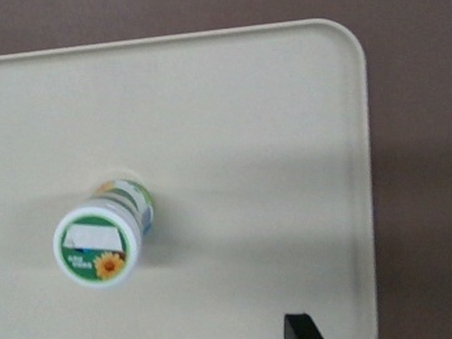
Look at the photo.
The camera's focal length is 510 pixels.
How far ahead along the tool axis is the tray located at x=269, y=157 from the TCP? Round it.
Close to 9 inches.
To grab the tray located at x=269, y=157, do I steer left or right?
I'm going with right.
